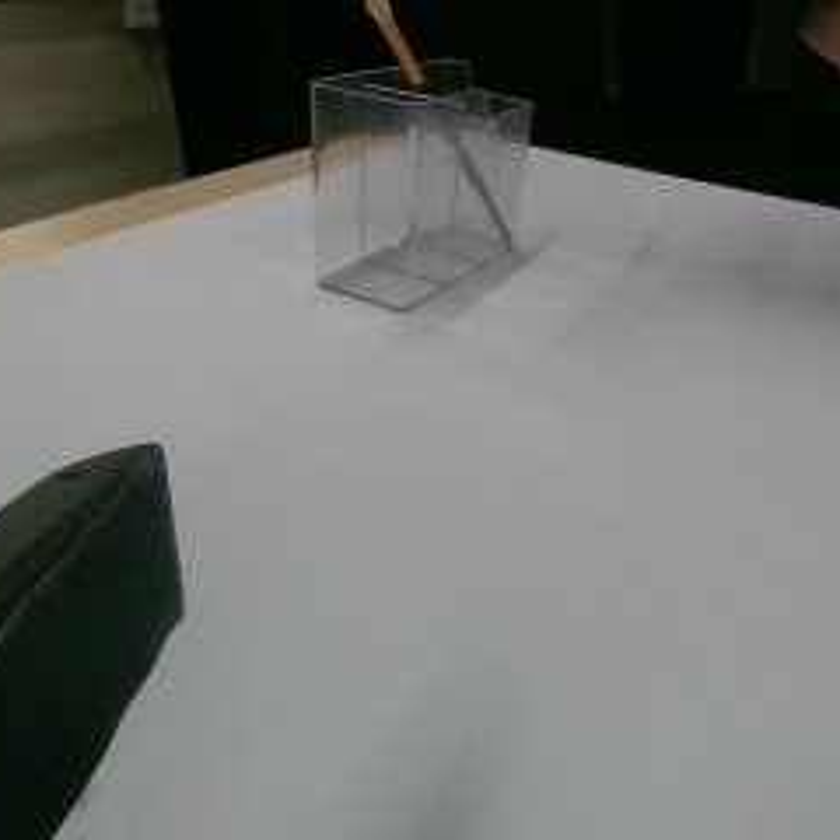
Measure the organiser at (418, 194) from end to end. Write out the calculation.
Actual size ≈ 12.3 cm
Edge pixels: (421, 64), (421, 302)
Apparent size = 302 − 64 = 238 px
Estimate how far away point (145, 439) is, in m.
0.278
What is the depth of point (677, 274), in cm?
45.6
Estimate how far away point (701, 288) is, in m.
0.442
